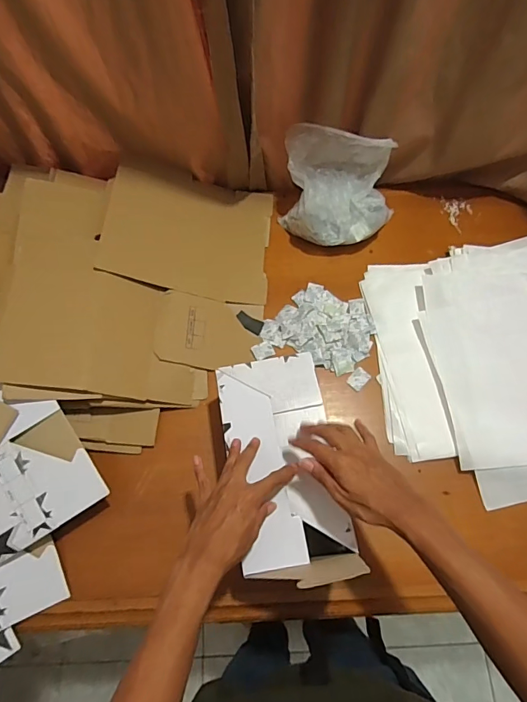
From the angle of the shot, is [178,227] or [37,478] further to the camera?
[178,227]

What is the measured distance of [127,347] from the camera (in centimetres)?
72.8

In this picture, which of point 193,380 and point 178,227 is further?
point 178,227

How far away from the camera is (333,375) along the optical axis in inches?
29.83

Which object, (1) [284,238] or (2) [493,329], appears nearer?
(2) [493,329]

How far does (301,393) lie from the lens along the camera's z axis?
61.9 centimetres

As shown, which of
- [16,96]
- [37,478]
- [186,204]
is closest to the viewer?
[37,478]

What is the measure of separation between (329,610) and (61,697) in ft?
3.648

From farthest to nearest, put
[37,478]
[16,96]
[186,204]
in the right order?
[186,204] → [16,96] → [37,478]

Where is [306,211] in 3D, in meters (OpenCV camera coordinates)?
(0.079, -0.255, 0.786)

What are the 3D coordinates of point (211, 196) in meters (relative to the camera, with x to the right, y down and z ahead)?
(-0.109, -0.321, 0.892)

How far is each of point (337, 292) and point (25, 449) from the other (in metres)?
0.591

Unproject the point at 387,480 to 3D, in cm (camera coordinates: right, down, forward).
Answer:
(13.5, 14.1, 46.8)

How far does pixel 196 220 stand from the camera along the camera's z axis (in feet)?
2.813

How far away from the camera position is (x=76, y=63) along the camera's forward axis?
0.633m

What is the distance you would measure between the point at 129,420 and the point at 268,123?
586 millimetres

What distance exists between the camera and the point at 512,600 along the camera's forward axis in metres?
0.392

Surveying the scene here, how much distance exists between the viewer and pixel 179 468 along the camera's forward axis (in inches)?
27.82

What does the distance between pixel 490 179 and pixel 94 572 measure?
1037mm

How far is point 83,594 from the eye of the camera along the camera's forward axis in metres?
0.641

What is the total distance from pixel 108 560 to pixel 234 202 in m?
0.701

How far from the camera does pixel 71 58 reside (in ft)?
2.051

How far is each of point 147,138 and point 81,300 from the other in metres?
0.318
